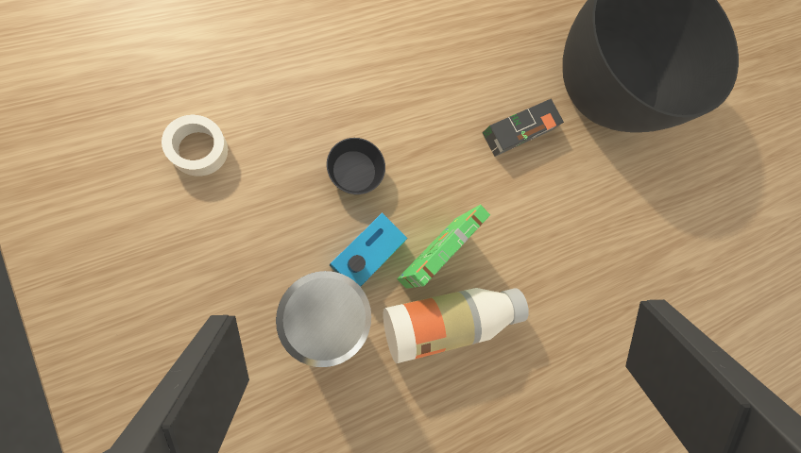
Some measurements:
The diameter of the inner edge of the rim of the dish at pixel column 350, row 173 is 5.0 cm.
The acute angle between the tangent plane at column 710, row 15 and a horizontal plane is 89°.
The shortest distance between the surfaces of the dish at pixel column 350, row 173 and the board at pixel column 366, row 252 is 2.1 cm.
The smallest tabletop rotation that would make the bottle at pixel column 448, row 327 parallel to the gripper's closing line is 10°.
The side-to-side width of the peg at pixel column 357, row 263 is 1.3 cm.
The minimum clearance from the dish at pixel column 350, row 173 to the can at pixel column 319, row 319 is 7.8 cm.
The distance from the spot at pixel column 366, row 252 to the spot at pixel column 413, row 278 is 5.3 cm.
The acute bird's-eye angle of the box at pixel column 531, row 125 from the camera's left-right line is 27°.
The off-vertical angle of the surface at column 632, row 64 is 90°.
